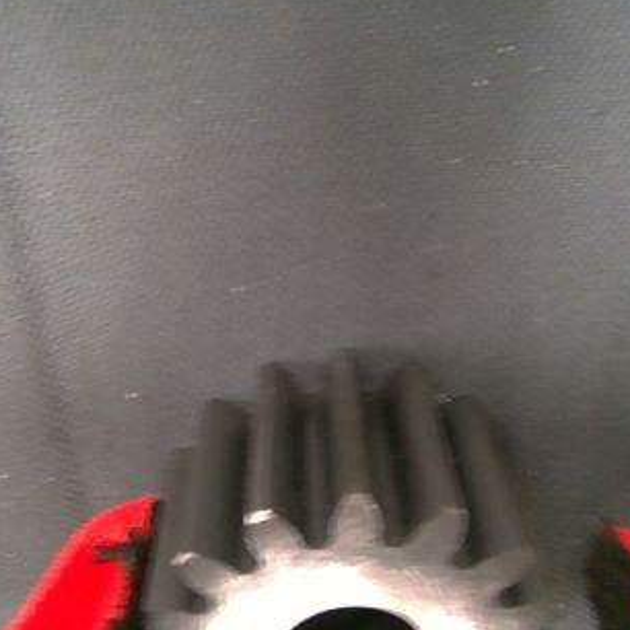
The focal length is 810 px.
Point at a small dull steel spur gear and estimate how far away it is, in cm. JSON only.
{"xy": [342, 558], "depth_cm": 7.3}
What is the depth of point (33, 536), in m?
0.102
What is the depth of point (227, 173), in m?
0.079
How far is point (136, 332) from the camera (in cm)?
8.8
